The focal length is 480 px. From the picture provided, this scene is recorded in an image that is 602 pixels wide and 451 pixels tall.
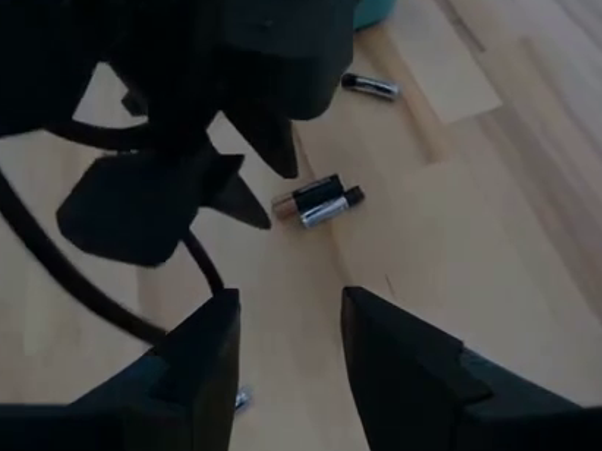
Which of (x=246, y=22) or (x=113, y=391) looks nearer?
(x=113, y=391)

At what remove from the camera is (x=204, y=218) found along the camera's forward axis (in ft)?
1.097

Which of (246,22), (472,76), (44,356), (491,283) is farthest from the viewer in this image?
(472,76)

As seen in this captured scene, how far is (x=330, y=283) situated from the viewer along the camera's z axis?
295mm

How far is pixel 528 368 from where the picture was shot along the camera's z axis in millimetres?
256

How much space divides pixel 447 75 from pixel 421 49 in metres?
0.034

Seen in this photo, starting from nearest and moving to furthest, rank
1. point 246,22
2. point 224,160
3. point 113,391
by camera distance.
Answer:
point 113,391
point 246,22
point 224,160

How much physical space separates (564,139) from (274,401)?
0.237m

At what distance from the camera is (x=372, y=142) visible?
34.0 cm

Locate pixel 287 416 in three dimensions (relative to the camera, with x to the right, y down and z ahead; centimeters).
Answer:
(-0.8, 10.5, 26.2)

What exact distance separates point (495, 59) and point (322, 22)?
0.227m

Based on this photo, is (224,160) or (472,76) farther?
(472,76)

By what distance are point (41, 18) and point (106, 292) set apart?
240mm

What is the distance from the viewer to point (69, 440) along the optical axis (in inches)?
1.33

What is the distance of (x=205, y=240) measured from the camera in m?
0.326

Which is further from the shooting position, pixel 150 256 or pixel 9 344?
pixel 9 344

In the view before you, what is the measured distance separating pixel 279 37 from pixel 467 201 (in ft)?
0.589

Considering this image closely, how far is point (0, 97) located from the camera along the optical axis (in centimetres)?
11.7

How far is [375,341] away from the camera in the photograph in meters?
0.086

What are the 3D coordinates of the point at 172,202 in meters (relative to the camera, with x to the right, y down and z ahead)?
(-0.053, -0.009, 0.189)

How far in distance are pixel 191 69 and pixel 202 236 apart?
0.157m

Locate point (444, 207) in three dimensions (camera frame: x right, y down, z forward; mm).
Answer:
(87, -11, 307)

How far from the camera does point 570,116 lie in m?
0.322
